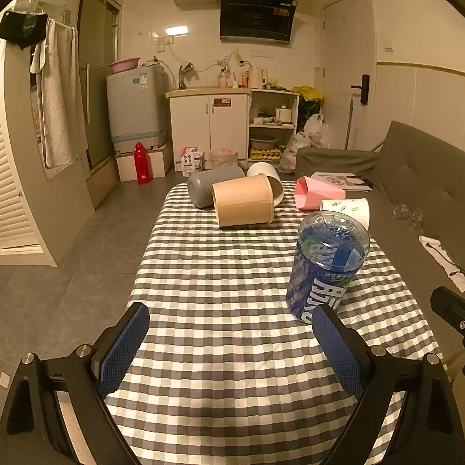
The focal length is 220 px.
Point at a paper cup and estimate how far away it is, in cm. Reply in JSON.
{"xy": [245, 200], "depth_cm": 32.8}
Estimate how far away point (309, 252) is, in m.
0.18
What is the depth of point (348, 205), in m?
0.32
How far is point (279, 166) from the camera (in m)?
2.04
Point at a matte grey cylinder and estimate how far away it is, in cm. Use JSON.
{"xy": [199, 184], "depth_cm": 38.7}
